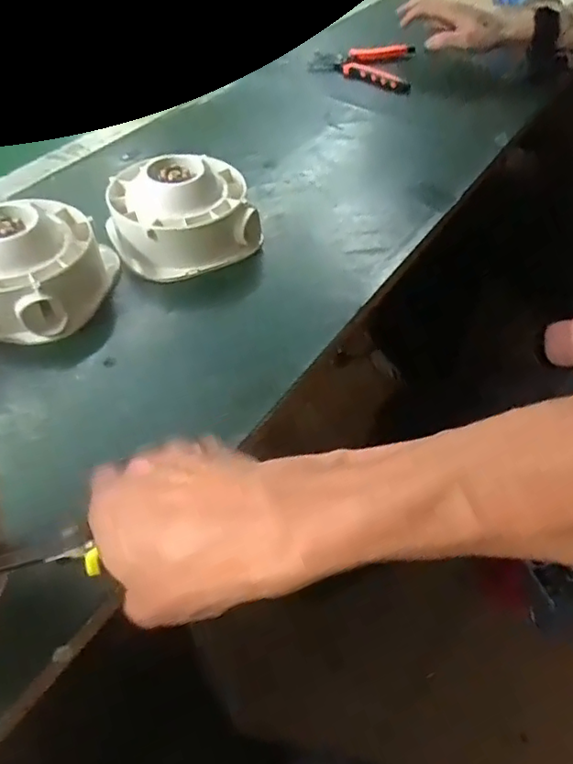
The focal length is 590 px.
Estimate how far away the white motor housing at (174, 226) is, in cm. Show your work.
Edge pixels: (105, 223), (262, 223)
Physical span parallel to the image plane ≈ 15.0 cm
Span in pixels = 262 − 105 = 157 px
Distance from the camera = focal length × physical span ÷ span in pixels = 590 × 15.0 ÷ 157 = 56.4 cm
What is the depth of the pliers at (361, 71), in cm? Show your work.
Edge pixels: (310, 70), (409, 83)
Physical span parallel to the image plane ≈ 14.0 cm
Span in pixels = √((409 − 310)² + (83 − 70)²) = 100 px
Distance from the camera = focal length × physical span ÷ span in pixels = 590 × 14.0 ÷ 100 = 82.6 cm
